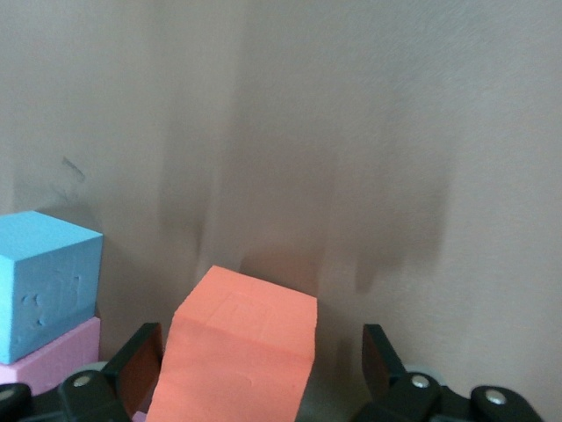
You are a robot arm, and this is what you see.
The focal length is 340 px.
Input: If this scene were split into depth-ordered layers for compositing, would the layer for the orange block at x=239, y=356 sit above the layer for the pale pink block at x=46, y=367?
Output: yes
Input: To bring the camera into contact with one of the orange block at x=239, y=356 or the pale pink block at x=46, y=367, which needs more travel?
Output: the pale pink block
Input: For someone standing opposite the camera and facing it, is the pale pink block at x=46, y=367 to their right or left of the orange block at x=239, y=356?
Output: right
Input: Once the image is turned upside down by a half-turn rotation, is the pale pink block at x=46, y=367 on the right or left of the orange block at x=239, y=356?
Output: right
